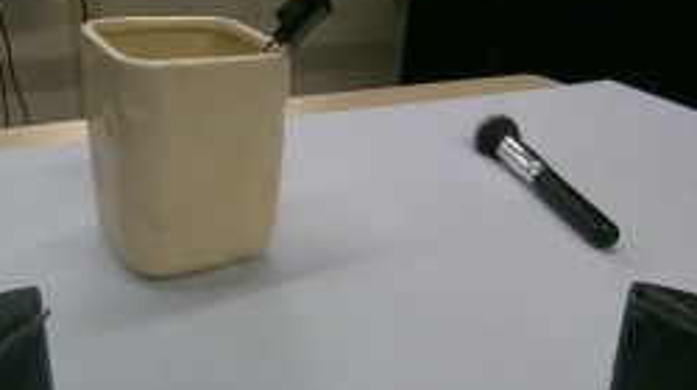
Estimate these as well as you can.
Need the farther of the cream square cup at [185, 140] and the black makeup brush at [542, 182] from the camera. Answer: Between the cream square cup at [185, 140] and the black makeup brush at [542, 182], the more distant from the lens is the black makeup brush.
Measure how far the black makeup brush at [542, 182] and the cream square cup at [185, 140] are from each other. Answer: The estimated distance from the cream square cup at [185, 140] to the black makeup brush at [542, 182] is 26.6 cm.
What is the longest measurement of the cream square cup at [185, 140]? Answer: Measured along its longest side, the cream square cup at [185, 140] is about 13.2 cm.
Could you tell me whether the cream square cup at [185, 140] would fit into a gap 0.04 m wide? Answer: No
